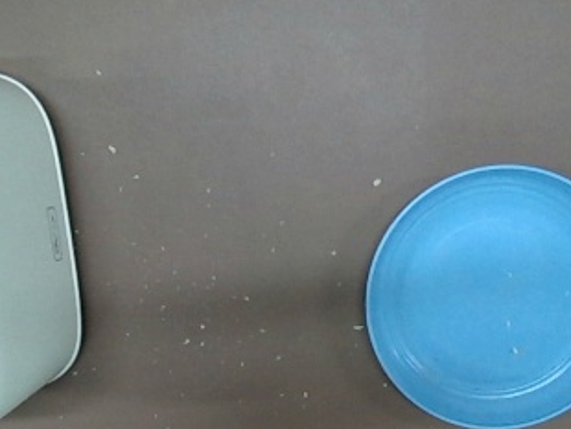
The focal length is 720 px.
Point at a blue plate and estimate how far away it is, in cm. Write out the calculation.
Position in the image: (500, 282)
Edges: (501, 166), (501, 428)
Apparent span = 428 - 166 = 262 px
Real span: about 19.8 cm
Distance = focal length * real span / apparent span = 720 * 19.8 / 262 = 54.4 cm
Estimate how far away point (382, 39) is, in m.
0.510
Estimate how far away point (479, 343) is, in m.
0.547
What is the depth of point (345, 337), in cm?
55.3
